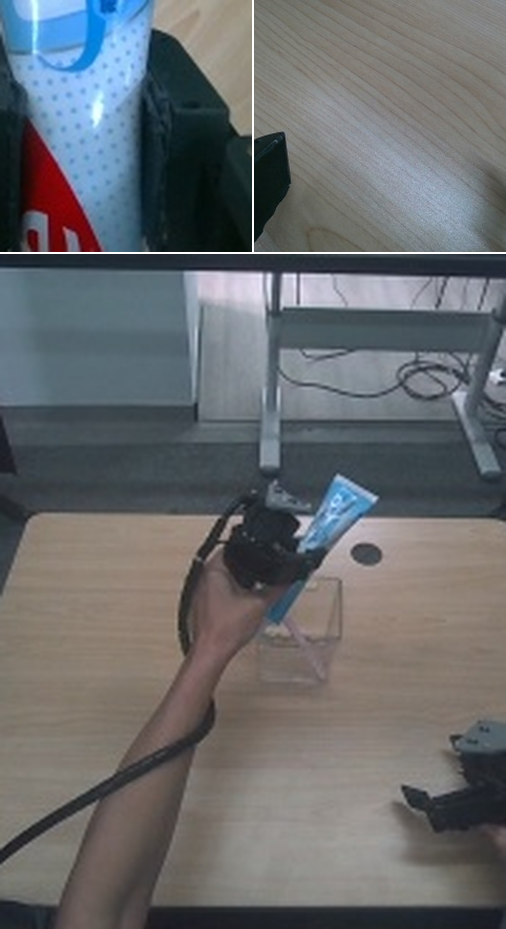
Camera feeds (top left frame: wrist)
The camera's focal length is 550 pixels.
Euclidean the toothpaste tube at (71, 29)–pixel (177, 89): 0.8 inches.
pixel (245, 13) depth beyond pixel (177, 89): 11.2 inches.
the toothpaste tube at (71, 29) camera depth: 3.4 inches.
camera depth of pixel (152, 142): 3.5 inches.
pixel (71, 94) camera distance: 3.4 inches.
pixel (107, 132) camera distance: 3.5 inches.
